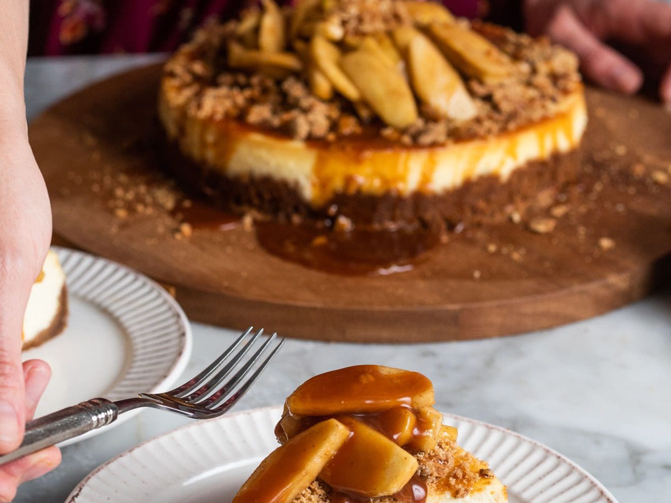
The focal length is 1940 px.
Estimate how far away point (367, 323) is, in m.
0.911
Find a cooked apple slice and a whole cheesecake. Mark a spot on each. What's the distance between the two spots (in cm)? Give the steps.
Cooked apple slice: at (360, 392), depth: about 69.4 cm
Whole cheesecake: at (369, 112), depth: about 103.5 cm
Difference across the image: about 12.5 cm
Depth difference = 103.5 - 69.4 = 34.1 cm
Straight-line distance = sqrt(difference across the image^2 + depth difference^2) = sqrt(12.5^2 + 34.1^2) = 36.3 cm
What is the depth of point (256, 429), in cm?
77.5
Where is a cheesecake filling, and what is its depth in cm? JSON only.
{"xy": [366, 157], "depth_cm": 99.5}
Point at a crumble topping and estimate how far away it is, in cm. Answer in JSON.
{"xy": [366, 71], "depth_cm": 102.8}
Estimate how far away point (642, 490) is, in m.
0.783
